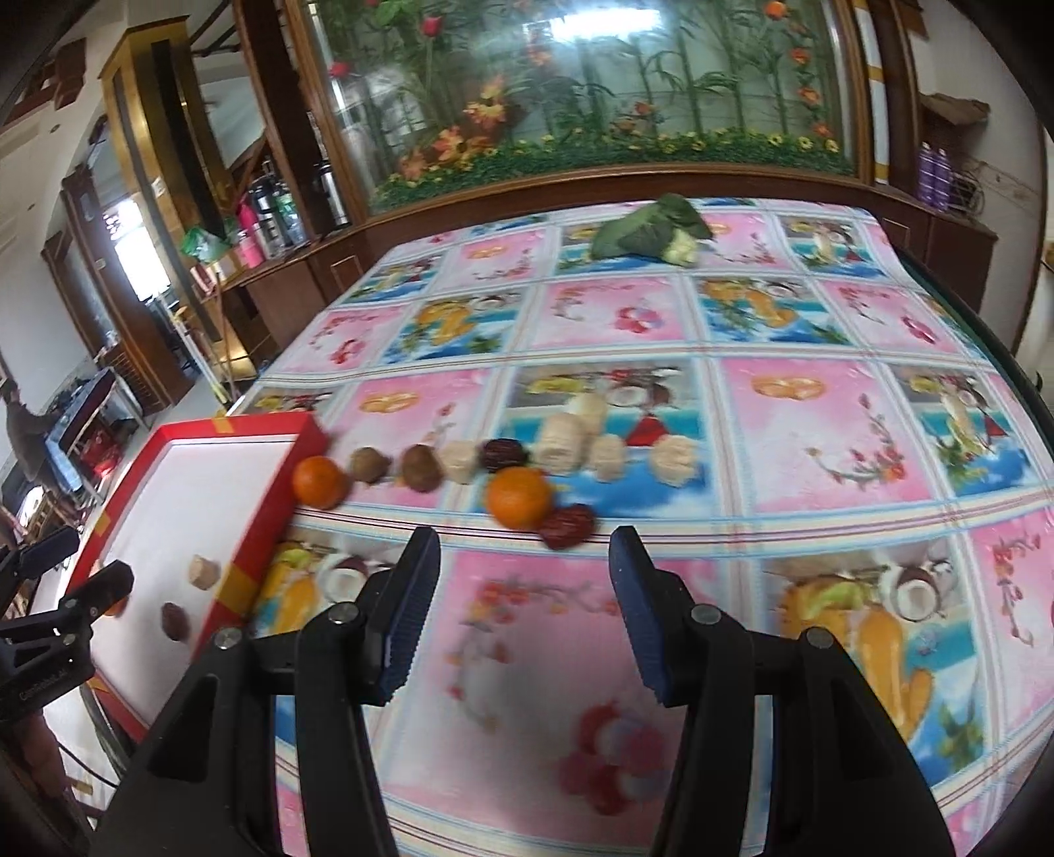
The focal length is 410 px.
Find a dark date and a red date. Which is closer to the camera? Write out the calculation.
Dark date: pixel (504, 455), depth ≈ 21.5 cm
Red date: pixel (568, 526), depth ≈ 17.6 cm
Depths: 17.6 < 21.5
Closer to the camera: red date
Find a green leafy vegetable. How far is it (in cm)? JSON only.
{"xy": [649, 228], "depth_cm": 36.5}
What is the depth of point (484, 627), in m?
0.160
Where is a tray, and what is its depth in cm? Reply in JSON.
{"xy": [264, 521], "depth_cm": 20.4}
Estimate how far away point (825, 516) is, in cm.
15.3
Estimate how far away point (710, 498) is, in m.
0.181
